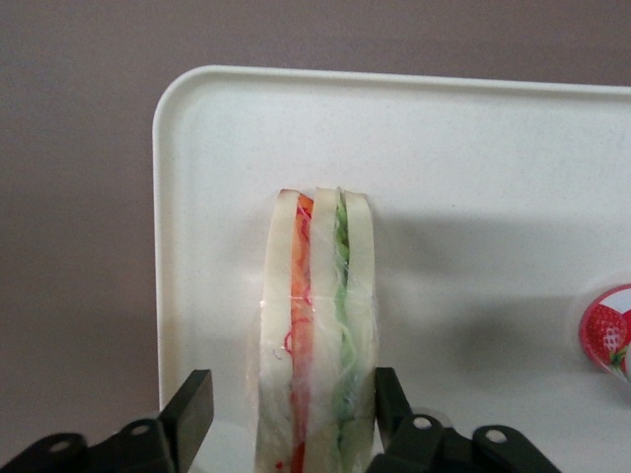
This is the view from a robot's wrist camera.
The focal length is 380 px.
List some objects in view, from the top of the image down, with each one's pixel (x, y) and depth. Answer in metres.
1. white tray: [502, 209], 0.195 m
2. red strawberry container: [604, 330], 0.186 m
3. wrapped sandwich: [318, 336], 0.142 m

